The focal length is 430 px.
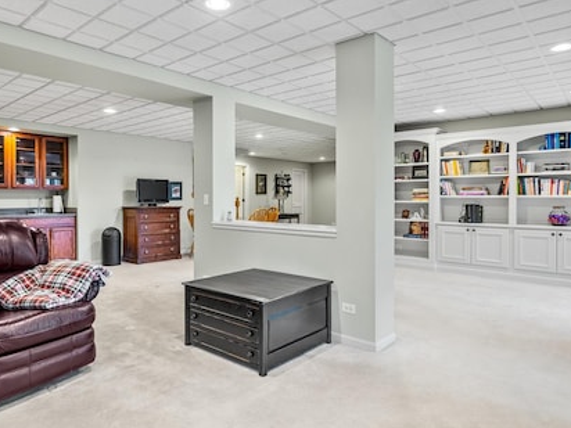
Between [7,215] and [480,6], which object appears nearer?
[480,6]

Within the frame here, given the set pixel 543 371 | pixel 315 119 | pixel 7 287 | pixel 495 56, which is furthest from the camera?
pixel 315 119

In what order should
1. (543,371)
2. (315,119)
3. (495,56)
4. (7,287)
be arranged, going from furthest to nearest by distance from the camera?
1. (315,119)
2. (495,56)
3. (543,371)
4. (7,287)

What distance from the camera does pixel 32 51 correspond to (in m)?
3.15

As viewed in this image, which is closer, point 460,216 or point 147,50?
point 147,50

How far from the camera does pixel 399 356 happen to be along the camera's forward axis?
10.9 ft

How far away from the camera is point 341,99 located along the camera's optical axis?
3566 millimetres

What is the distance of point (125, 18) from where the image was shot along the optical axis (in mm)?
2985

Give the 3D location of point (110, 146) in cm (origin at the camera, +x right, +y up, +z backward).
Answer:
(-326, 126, -763)

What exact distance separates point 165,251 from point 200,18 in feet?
18.3

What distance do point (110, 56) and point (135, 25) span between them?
68 cm

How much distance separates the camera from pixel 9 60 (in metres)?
3.28

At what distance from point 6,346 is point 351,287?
8.03 ft

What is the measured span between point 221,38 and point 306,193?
10206mm

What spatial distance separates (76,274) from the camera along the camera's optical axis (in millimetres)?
2814

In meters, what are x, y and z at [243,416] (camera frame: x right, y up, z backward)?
(-0.24, -1.11, -2.32)

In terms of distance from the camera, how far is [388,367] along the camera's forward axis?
309 cm

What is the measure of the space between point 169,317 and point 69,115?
3746 mm

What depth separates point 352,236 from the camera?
351 cm

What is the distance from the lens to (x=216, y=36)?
11.1ft

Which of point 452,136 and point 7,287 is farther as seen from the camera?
point 452,136

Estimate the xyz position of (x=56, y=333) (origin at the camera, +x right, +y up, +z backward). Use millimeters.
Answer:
(-1439, -746, -2543)

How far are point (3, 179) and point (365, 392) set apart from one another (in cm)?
662
